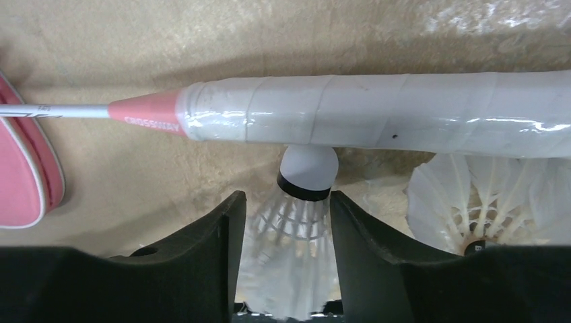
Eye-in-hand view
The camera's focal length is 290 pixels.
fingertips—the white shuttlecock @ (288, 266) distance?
Around 3.5 cm to the white shuttlecock @ (288, 266).
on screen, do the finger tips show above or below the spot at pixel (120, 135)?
In the picture, the finger tips are below the spot at pixel (120, 135).
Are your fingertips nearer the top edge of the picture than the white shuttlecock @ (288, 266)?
Yes.
